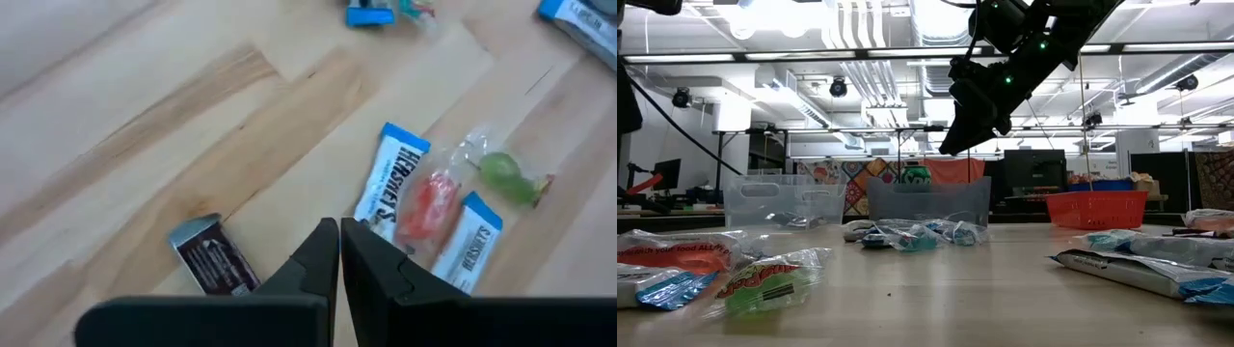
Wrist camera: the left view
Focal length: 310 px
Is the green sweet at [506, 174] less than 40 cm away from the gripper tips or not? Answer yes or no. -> Yes
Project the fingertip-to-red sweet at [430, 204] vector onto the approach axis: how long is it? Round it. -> About 9 cm
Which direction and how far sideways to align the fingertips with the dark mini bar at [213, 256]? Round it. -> Left by 7 cm
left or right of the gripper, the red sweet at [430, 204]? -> Right
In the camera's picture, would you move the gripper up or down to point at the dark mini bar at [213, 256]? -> Down
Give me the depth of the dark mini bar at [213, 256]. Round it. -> About 18 cm
